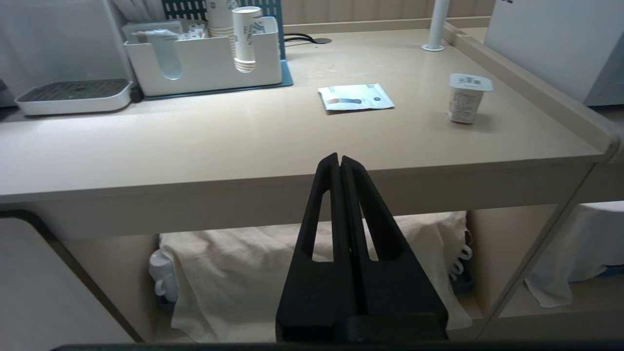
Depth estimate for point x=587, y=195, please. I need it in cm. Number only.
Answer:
51.2
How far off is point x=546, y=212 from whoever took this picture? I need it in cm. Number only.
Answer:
55.4
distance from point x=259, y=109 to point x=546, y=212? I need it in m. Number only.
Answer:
0.540
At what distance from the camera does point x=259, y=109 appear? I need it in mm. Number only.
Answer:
582
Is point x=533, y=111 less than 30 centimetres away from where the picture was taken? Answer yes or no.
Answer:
no
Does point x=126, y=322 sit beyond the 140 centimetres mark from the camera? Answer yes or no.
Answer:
no
